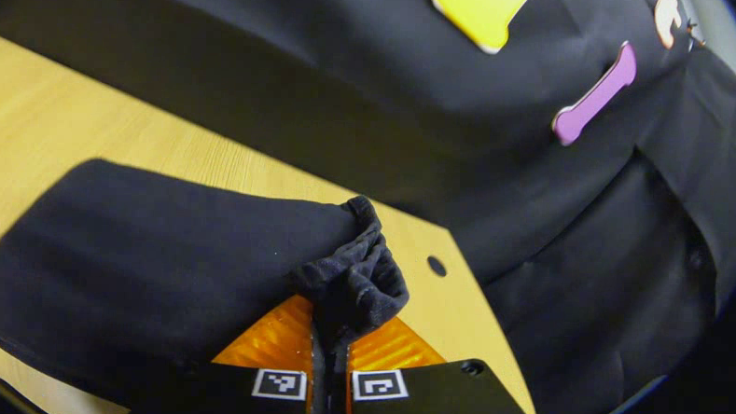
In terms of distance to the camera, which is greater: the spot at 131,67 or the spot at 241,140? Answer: spot at 241,140
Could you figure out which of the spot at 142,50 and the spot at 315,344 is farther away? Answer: spot at 142,50
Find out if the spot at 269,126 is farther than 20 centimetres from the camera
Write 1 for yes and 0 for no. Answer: 1
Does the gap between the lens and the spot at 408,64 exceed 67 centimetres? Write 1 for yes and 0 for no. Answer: 0
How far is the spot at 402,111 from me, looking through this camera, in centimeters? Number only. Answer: 37
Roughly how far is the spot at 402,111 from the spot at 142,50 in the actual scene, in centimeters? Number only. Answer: 34
